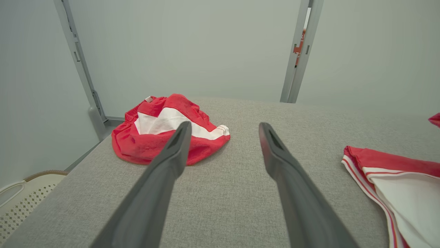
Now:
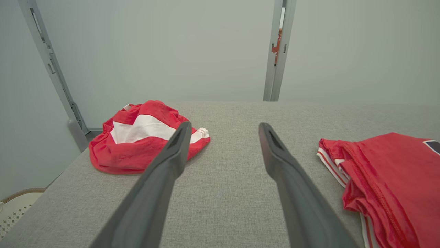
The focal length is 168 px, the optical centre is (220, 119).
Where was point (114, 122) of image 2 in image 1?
[139, 113]
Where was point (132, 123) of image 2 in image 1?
[156, 115]
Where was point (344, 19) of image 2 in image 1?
[374, 23]
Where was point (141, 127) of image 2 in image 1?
[166, 120]
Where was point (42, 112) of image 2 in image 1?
[65, 98]
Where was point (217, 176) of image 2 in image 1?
[237, 174]
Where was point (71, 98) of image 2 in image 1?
[92, 86]
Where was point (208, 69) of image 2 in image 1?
[227, 66]
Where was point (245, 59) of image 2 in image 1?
[265, 58]
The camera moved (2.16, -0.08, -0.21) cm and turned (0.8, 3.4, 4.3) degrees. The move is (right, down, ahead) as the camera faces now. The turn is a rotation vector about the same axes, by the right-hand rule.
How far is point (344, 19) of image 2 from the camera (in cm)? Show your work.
In image 1: (374, 23)
Lens distortion: too large to triangulate
Depth ≈ 64.9 cm
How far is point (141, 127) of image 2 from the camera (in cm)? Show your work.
In image 1: (166, 120)
Lens distortion: small
Without the rotation = (166, 120) rotated by (-0.8, -3.4, -4.3) degrees = (155, 127)
Parallax in x = 155 − 141 = 14 px
Pixels from centre = 155 − 220 = -65 px
Depth = (focal length × move right − pixels from centre × move ahead) / parallax = (168 × 2.16 − (-65) × (-0.21)) / 14 = (362.88 − 13.65) / 14 = 349.23 / 14 = 24.9 cm
